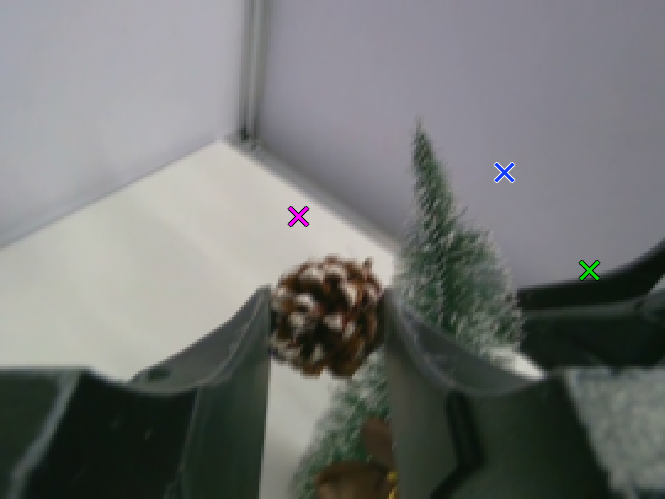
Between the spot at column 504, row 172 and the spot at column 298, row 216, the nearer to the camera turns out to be the spot at column 504, row 172.
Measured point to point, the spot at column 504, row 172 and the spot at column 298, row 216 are 33.4 cm apart.
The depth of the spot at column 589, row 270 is 59.5 cm.
